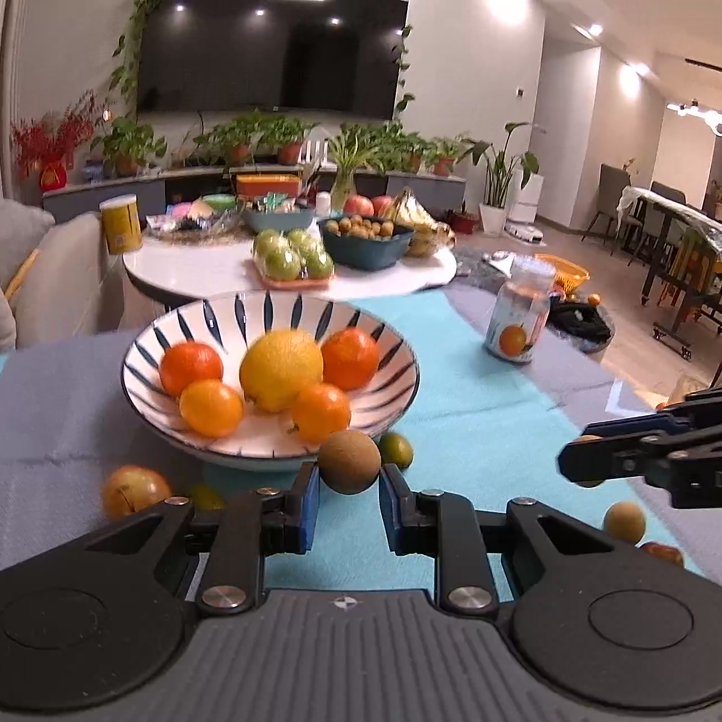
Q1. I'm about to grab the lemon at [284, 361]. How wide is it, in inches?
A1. Around 2.1 in

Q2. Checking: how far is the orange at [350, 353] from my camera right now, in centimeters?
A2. Around 26.6 cm

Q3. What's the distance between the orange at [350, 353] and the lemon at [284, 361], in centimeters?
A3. Around 5.1 cm

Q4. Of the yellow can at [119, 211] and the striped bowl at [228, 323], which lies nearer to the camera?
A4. The striped bowl

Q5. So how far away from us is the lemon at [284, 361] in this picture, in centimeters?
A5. Around 23.2 cm

